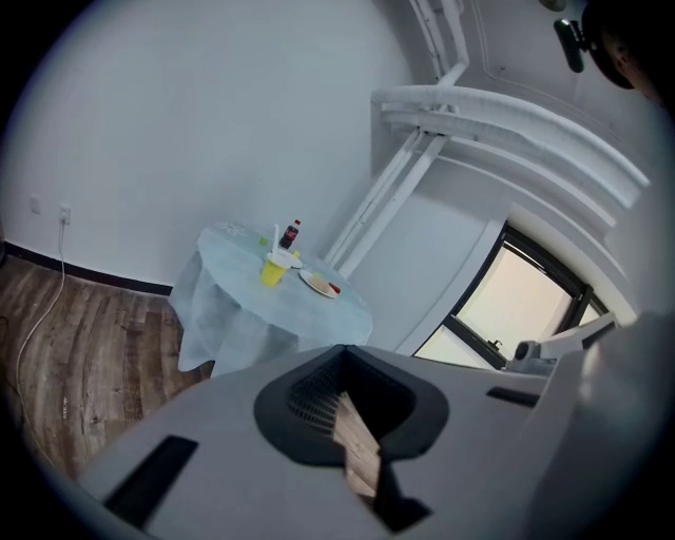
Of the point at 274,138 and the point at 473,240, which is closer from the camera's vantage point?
the point at 274,138

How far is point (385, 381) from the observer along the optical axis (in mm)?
66

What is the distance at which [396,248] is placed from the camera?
3.435 ft

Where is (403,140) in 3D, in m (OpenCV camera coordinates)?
(0.580, -1.182, 1.158)

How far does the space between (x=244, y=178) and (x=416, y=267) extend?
1169 mm

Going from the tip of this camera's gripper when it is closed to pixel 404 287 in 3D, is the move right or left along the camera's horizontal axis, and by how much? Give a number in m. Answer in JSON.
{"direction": "right", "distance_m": 0.411}

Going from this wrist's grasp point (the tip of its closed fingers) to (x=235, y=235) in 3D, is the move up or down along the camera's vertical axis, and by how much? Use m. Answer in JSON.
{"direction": "up", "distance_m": 0.191}

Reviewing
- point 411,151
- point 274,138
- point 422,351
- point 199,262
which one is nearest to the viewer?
point 199,262

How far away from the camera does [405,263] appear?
3.288ft

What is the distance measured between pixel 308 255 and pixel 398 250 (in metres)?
0.59

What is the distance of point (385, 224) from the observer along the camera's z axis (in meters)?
0.97

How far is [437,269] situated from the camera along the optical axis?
2.947ft

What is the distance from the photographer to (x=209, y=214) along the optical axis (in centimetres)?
73.2

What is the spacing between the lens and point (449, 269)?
860 mm

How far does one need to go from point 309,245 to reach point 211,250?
0.98 metres

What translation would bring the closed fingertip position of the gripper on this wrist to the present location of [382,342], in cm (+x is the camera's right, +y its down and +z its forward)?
(27.8, 43.1, 88.8)

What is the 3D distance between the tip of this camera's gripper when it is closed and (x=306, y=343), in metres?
0.27

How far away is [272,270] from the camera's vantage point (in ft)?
1.33

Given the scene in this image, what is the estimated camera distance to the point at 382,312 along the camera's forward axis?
1.03 meters

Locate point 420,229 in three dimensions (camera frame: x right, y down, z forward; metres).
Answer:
(0.541, -0.275, 0.986)

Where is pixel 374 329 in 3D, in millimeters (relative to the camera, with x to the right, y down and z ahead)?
(240, 405, 1034)

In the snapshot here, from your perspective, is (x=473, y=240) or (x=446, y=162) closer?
(x=473, y=240)

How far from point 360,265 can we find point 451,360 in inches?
40.82

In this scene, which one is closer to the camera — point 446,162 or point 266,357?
point 266,357

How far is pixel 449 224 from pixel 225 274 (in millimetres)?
1179

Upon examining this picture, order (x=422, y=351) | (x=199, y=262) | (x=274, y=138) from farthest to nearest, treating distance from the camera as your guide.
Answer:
(x=422, y=351), (x=274, y=138), (x=199, y=262)

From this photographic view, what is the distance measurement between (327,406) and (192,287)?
0.45m
